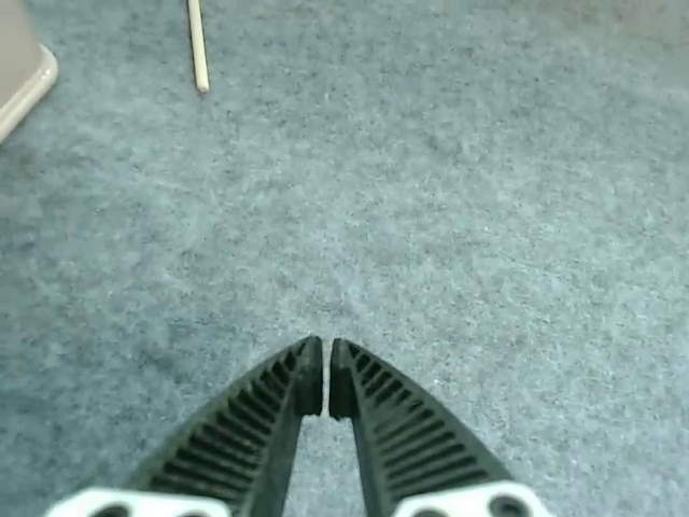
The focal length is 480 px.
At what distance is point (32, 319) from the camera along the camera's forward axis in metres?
0.164

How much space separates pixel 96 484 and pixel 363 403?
0.326ft

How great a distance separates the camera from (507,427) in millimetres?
185

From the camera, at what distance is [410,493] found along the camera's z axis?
0.259 feet

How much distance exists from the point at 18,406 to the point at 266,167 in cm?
12.7

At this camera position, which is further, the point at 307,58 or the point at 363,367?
the point at 307,58

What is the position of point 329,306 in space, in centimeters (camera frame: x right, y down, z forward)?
(-1.0, 1.9, 19.1)

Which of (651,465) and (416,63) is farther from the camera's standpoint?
(416,63)

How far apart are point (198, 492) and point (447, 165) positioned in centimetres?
19.8

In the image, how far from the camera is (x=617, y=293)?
22.8cm

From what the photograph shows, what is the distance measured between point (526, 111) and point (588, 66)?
0.074 m

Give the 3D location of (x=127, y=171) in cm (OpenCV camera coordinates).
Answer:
(-9.4, -3.6, 20.0)

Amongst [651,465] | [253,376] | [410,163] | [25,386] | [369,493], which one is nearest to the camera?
[369,493]

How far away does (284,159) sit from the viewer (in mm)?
222

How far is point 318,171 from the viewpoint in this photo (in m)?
0.222

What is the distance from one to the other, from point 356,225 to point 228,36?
13.0cm

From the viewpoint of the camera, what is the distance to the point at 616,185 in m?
0.264

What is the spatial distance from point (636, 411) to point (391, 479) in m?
0.164

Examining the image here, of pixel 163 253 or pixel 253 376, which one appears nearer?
pixel 253 376

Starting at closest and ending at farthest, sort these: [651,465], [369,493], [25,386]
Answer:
[369,493], [25,386], [651,465]

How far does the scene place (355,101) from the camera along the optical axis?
0.250 meters

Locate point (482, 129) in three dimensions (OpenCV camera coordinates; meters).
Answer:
(0.068, -0.069, 0.261)

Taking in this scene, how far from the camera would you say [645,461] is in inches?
7.54
